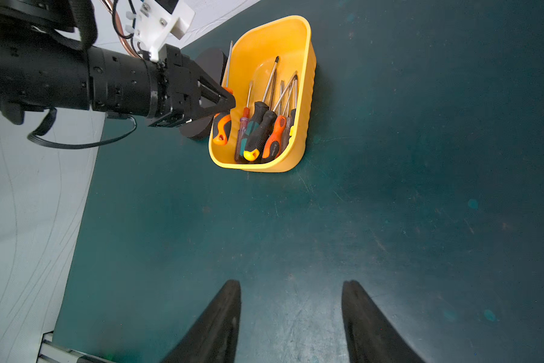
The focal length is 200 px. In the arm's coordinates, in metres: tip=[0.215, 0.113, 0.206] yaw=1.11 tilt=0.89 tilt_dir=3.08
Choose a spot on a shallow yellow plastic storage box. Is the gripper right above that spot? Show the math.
Shallow yellow plastic storage box: pixel (281, 38)
Going straight down, the gripper lands at: (348, 269)
Gap right in the image ≈ -0.082 m
Gap up in the image ≈ 0.378 m
Image right, in the arm's axes = (cos(yaw), sin(yaw)) = (cos(1.11), sin(1.11)) = (0.445, 0.896)
Image up, in the arm's axes = (-sin(yaw), cos(yaw)) = (-0.896, 0.445)
Move = gap right · image right + gap up · image up = -0.082 · (0.445, 0.896) + 0.378 · (-0.896, 0.445) = (-0.375, 0.095) m
Goal = tip + move = (0.215, 0.113) + (-0.375, 0.095) = (-0.160, 0.208) m
Distance to move = √((-0.375)² + 0.095²) = 0.387 m
Lined up (within 0.02 m)? 0.387 ≥ 0.02, so no
